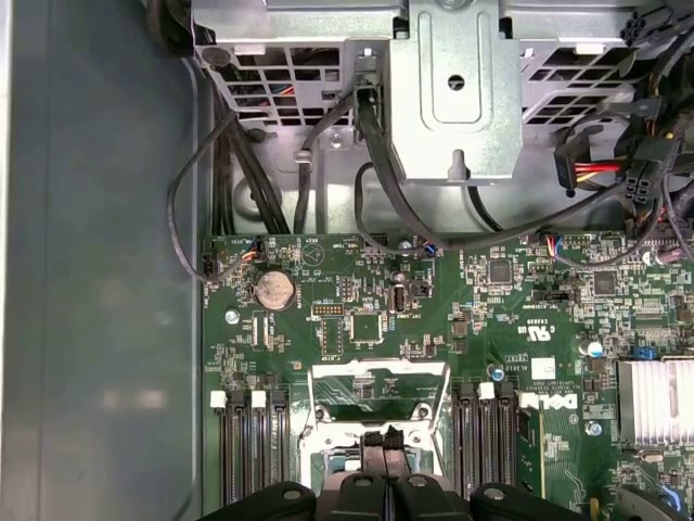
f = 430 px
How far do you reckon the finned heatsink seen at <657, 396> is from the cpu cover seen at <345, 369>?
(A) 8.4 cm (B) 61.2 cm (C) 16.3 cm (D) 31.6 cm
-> C
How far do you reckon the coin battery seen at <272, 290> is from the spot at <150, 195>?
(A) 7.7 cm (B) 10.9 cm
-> A
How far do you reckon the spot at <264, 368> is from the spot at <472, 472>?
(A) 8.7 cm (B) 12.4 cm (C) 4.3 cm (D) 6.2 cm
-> B
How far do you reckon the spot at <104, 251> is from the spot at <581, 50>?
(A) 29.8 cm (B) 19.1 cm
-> B
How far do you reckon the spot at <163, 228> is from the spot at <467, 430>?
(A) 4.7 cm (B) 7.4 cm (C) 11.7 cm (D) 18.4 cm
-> D
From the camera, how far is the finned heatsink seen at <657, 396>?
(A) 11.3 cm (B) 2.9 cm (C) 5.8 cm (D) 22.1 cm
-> D
